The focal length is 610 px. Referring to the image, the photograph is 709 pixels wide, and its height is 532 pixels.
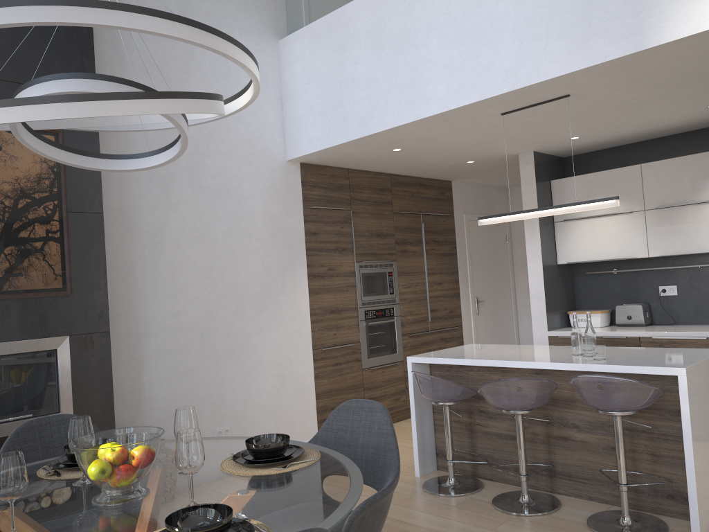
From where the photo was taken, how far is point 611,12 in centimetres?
331

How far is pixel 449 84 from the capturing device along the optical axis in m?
4.07

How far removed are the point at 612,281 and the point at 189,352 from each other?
3.85 m

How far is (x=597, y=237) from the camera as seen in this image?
18.0ft

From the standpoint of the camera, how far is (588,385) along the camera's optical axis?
322 cm

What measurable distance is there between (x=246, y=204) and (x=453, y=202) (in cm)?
284

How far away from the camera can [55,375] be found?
3.55 meters

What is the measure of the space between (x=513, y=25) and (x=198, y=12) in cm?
247

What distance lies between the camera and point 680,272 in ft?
17.4

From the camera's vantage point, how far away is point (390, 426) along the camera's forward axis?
2429 mm

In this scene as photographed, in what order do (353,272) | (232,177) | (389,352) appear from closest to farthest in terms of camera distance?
1. (232,177)
2. (353,272)
3. (389,352)

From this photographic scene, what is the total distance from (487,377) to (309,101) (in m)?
2.63

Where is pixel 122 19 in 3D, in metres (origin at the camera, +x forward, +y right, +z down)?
(1.51, -0.57, -0.61)

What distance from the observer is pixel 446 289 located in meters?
6.77

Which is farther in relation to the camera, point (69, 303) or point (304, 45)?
point (304, 45)

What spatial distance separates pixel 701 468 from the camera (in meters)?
3.15

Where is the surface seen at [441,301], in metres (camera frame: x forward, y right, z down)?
(6.69, 0.95, 0.39)

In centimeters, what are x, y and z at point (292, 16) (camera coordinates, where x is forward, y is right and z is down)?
(535, -54, -217)

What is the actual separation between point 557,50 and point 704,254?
8.81ft

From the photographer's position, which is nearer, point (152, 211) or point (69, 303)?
point (69, 303)

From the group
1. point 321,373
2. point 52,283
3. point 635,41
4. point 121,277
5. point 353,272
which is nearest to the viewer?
point 635,41

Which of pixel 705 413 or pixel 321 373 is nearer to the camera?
pixel 705 413

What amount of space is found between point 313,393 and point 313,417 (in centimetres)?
20
